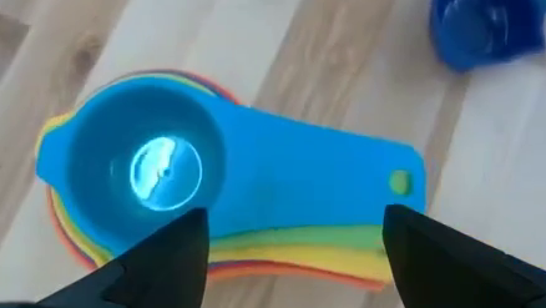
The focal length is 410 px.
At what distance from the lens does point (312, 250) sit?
14.8cm

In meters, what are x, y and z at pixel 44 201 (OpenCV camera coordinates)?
(-0.122, 0.025, 0.209)

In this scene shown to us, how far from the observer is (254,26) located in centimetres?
22.5

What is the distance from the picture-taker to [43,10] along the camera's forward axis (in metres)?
0.222

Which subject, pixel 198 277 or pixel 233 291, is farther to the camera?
pixel 233 291

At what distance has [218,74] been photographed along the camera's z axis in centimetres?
22.1

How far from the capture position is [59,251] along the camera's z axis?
0.206 meters

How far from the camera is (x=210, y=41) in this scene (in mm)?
223

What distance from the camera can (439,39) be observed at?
0.213m

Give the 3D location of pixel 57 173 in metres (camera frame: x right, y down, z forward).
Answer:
(-0.081, 0.007, 0.148)

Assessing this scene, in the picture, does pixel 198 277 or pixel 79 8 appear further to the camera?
pixel 79 8

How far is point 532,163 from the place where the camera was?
0.221m

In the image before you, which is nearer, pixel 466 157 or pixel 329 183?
pixel 329 183

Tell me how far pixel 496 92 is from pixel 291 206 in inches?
5.94

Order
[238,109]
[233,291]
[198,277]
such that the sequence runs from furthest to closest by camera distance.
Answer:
[233,291] > [238,109] > [198,277]

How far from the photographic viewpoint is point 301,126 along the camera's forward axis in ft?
0.485

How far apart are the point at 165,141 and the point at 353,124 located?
101 mm

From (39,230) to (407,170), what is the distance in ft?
0.605

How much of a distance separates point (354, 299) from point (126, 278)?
16.5cm

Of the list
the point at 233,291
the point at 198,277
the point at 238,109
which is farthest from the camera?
the point at 233,291

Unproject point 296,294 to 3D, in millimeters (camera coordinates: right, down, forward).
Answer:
(12, 72, 206)

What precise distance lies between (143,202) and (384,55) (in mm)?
149

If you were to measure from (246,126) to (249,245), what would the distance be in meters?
0.042
